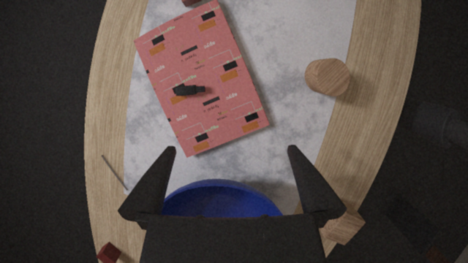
The book on the left side of the tool?
(1) Yes
(2) No
Answer: 1
Which is closer to the end-of-arm tool, the cube @ (343, 226) or the plug?
(1) the plug
(2) the cube
Answer: 1
Is the driver bit further left than the gripper is?
(1) Yes
(2) No
Answer: 1
remaining fingertip advance to the cylinder?
(1) 1 inch
(2) 2 inches
(3) 8 inches
(4) 4 inches
Answer: 4
Relative to my fingertips, how far to the side is the cylinder?
(1) left: 5 inches
(2) right: 5 inches
Answer: 2
